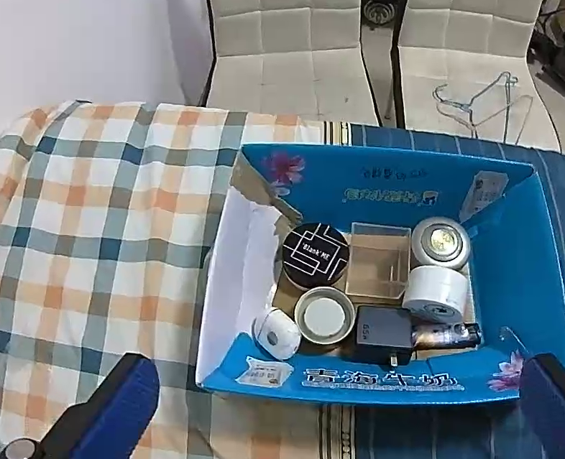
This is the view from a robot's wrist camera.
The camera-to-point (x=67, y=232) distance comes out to 54.4cm.
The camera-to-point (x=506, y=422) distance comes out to 40.3cm.
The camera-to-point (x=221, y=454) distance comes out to 41.5cm.
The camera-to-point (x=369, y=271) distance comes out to 49.6cm.
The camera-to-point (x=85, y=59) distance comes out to 78.2cm.
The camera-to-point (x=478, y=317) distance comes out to 45.6cm.
